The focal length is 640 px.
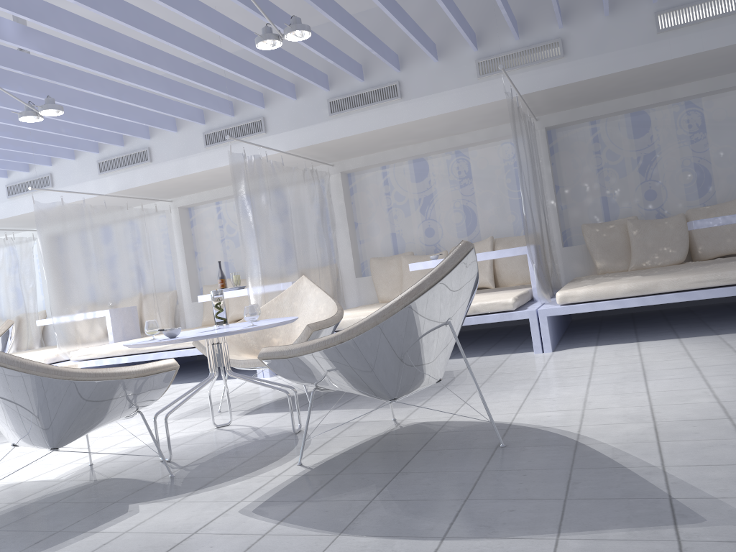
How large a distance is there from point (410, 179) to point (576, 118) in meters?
1.80

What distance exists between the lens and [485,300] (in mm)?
4568

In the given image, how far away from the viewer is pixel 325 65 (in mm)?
5927

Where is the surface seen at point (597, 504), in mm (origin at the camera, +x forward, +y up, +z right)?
(1658, -595, 597)

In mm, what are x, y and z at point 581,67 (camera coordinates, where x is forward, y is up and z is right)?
(5115, 1676, 1710)

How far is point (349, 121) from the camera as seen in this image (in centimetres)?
587

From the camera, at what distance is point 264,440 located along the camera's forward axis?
2936 mm

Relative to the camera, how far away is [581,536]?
149cm

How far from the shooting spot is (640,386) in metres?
2.93

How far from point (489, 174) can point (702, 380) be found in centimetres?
406

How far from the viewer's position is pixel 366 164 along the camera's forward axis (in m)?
6.89

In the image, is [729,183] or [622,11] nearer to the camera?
[622,11]

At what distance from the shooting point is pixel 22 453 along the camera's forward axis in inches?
136

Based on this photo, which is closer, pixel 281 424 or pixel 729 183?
pixel 281 424

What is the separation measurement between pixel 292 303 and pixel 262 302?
1.04 m

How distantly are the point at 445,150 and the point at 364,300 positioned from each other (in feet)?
5.96

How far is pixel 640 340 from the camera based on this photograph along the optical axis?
4270 millimetres

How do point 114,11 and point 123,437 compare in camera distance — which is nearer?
point 123,437

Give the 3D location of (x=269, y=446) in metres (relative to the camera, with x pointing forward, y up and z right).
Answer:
(2.81, -0.75, -0.43)

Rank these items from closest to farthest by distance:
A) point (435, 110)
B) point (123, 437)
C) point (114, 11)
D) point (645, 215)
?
point (123, 437) → point (114, 11) → point (435, 110) → point (645, 215)

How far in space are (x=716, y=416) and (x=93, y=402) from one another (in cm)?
224

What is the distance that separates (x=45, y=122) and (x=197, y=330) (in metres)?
3.74

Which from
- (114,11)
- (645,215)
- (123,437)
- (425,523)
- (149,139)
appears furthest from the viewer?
(149,139)
